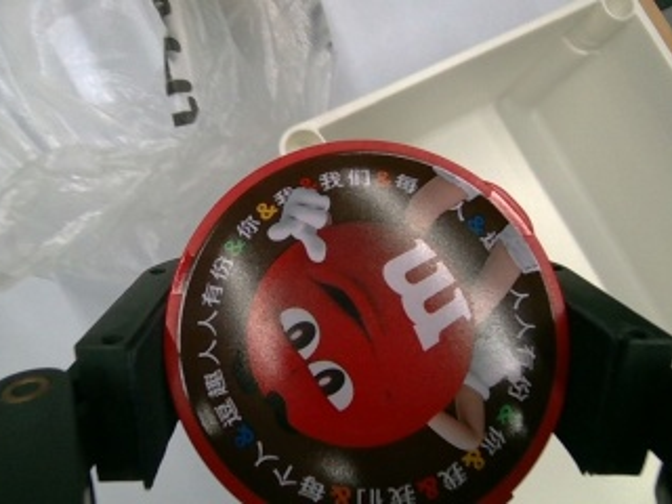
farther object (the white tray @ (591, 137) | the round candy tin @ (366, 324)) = The white tray
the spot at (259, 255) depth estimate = 3 inches
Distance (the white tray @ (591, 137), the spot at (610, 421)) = 10 inches
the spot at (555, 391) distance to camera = 3 inches
